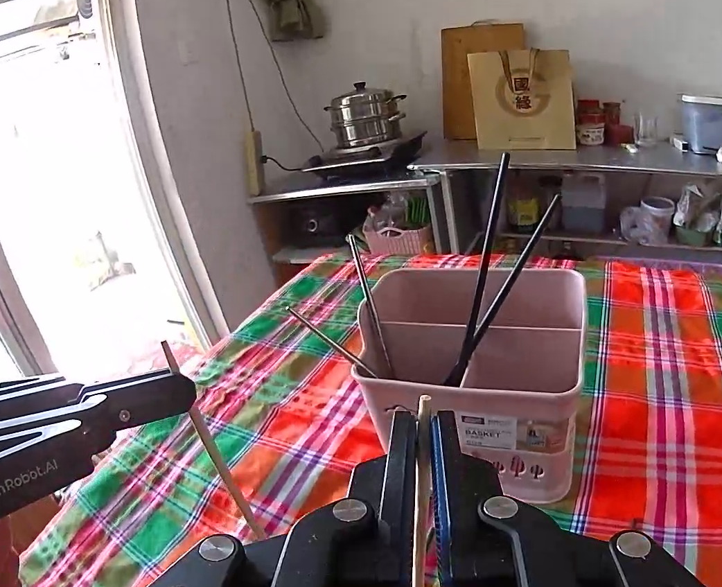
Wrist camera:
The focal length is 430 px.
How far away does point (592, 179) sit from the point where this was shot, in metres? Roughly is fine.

The depth is 1.25 m.

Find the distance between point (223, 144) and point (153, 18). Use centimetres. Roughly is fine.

approx 55 cm

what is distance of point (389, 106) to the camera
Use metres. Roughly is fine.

Somewhere near 1.35 m.

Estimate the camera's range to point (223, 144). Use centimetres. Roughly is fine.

It's about 140 cm away.

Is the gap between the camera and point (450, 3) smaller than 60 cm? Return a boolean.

false

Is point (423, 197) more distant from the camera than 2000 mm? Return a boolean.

false

